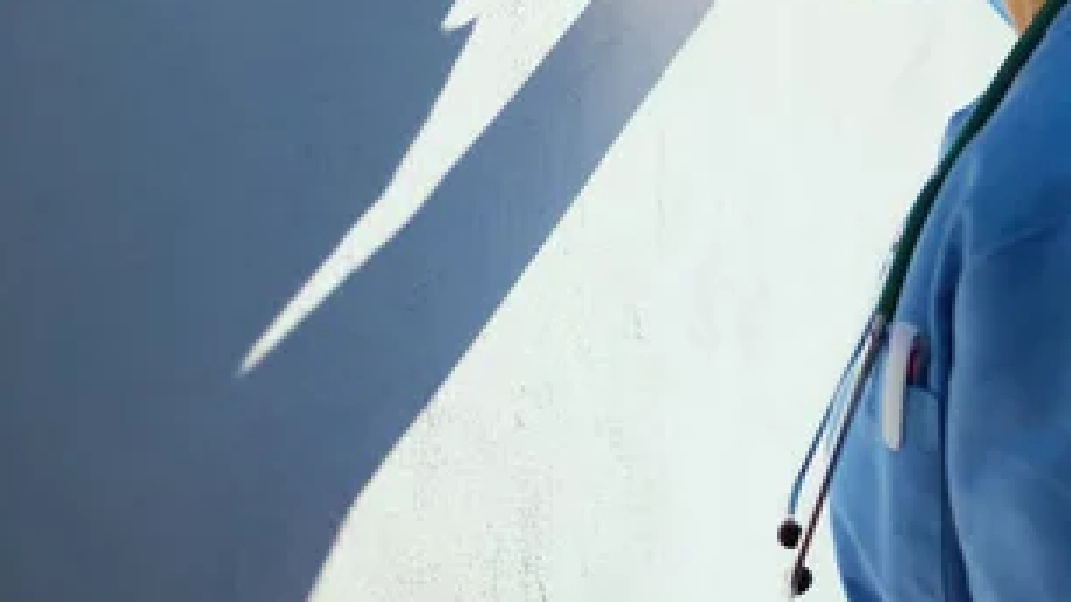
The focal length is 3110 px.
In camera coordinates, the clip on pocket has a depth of 4.5 ft.
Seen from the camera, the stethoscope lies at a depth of 4.6 ft.
